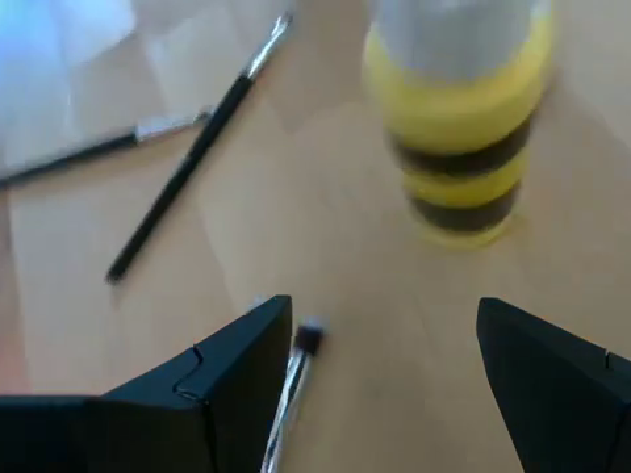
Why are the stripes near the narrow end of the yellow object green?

The stripes on the yellow object are black or very dark, not green.

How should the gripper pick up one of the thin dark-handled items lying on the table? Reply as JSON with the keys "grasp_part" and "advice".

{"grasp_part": "the dark handle", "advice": "Close the fingers gently across the handle from either side, and keep clear of the other items nearby."}

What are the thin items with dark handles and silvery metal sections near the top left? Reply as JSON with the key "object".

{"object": "paintbrushes"}

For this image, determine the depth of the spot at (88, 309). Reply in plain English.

From where the picture was taken, the spot at (88, 309) is about 18.0 centimeters away.

